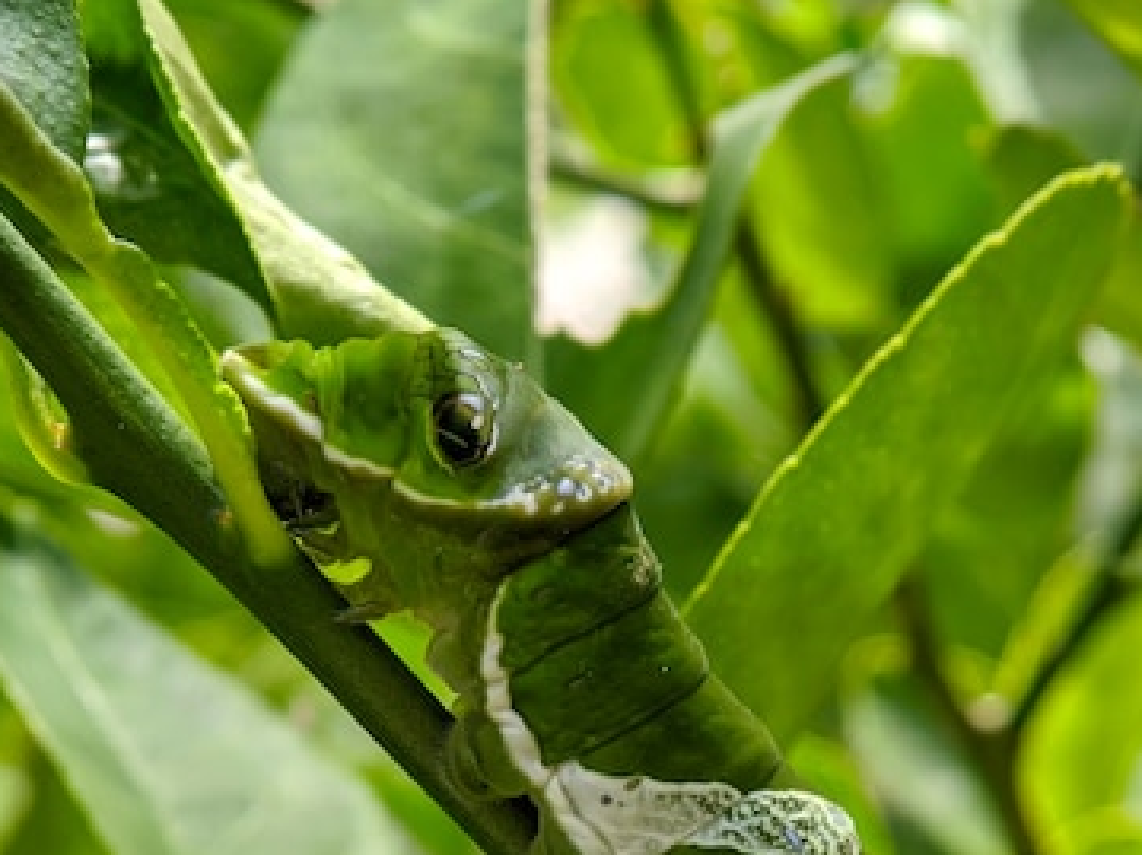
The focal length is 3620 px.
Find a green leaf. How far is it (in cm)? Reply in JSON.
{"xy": [898, 449], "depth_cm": 16.3}
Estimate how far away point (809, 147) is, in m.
0.24
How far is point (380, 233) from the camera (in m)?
0.18
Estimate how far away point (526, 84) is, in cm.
18.9
